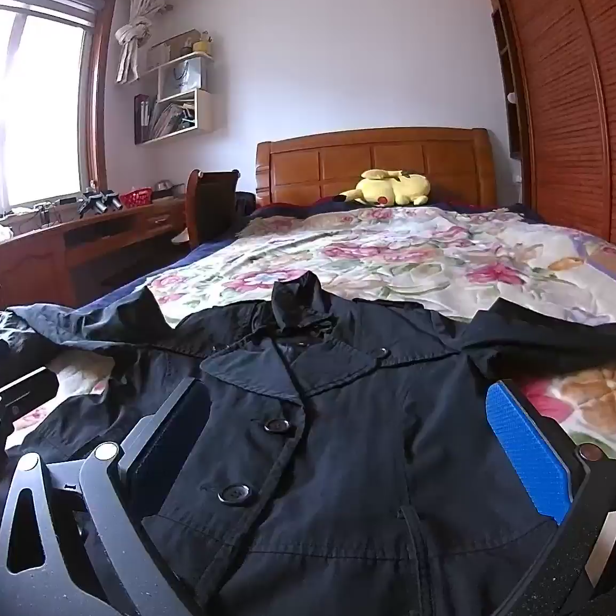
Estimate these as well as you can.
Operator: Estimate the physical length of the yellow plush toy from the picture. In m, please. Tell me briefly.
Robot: About 0.36 m.
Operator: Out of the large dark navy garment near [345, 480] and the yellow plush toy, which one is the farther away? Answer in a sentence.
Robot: The farther one is the yellow plush toy.
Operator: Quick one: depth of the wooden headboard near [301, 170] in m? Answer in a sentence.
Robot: Its depth is about 1.83 m.
